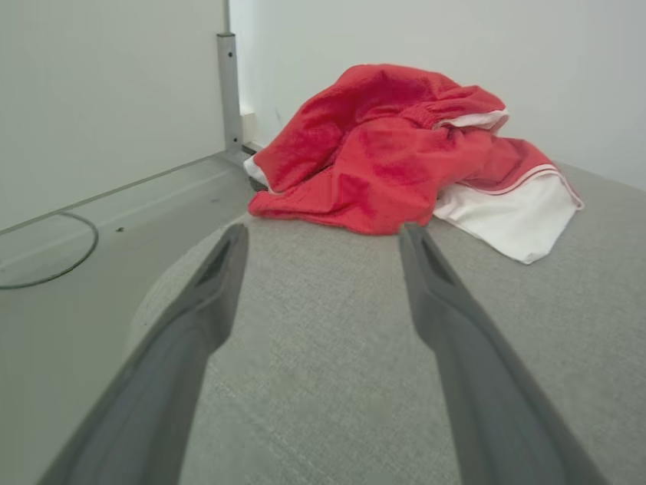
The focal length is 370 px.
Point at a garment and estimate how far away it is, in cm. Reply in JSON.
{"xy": [388, 153], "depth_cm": 35.9}
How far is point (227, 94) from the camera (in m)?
1.01
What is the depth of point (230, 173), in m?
1.25
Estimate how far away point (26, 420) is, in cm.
54.8
